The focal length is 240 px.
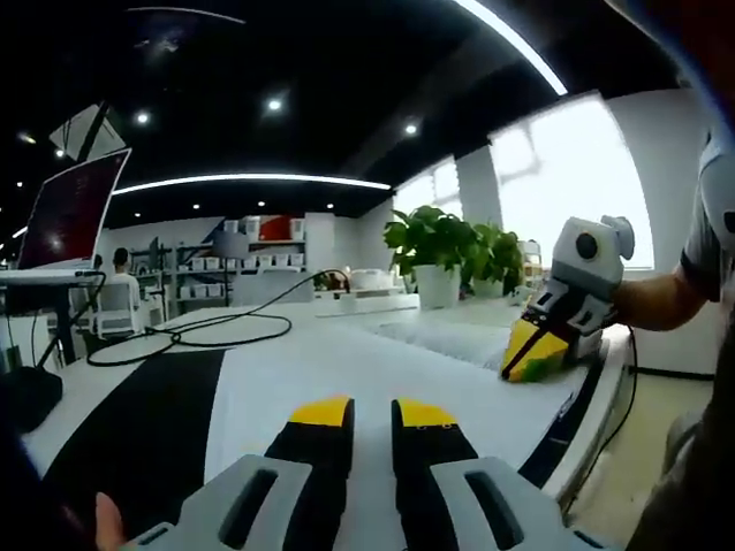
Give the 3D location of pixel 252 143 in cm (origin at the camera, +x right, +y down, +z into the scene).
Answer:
(-166.0, -194.1, 287.7)

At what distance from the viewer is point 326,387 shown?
172 mm

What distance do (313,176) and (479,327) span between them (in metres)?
3.926

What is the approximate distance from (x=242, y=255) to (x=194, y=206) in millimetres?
2674

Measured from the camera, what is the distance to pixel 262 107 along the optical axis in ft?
7.213

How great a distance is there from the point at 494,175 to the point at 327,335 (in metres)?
2.950

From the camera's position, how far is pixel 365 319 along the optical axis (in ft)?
1.754

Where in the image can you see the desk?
(149,414)

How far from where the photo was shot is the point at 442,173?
3356 millimetres

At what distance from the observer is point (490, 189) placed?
257.1cm

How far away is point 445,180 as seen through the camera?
332.6cm

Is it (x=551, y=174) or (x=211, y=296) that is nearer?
(x=551, y=174)

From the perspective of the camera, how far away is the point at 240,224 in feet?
15.709

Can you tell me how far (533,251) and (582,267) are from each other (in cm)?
117.7

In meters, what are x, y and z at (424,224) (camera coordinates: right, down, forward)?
(0.156, -0.141, 0.650)

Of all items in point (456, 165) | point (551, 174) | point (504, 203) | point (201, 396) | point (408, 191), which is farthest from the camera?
point (408, 191)

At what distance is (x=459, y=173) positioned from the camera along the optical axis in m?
2.996

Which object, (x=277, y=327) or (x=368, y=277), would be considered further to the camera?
(x=368, y=277)
